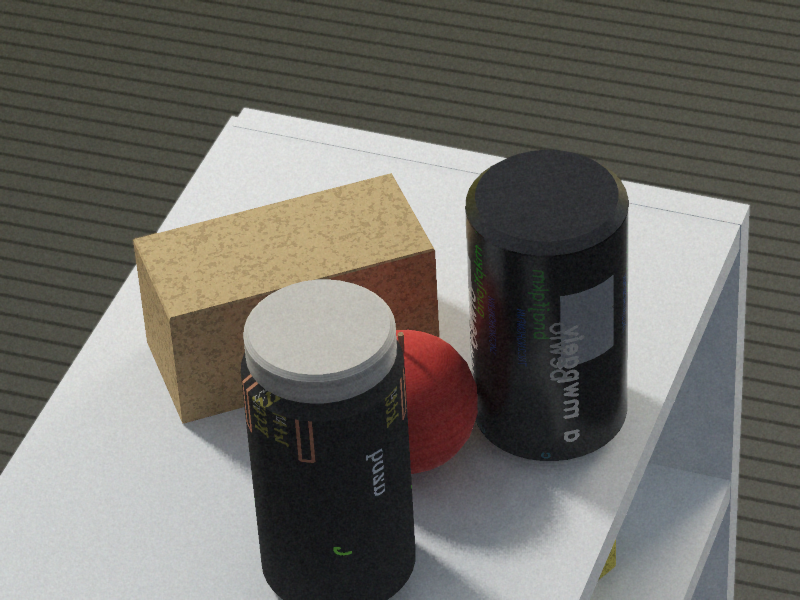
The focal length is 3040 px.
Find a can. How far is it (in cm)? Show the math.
Location: (548, 303)
Edge pixels: (547, 150), (547, 460)
Size in pixels = 460 - 150 = 310 px
Physical size ≈ 13.3 cm
Distance = focal length · physical size / size in pixels = 3040 · 13.3 / 310 = 130.4 cm
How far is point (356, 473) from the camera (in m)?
1.168
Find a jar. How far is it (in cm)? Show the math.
Location: (329, 443)
Edge pixels: (249, 445), (408, 436)
Size in pixels = √((408 - 249)² + (445 - 436)²) = 159 px
Physical size ≈ 6.2 cm
Distance = focal length · physical size / size in pixels = 3040 · 6.2 / 159 = 118.5 cm
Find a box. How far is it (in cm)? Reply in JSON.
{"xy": [265, 257], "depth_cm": 129.8}
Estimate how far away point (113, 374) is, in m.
1.338
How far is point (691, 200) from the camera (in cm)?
140.9
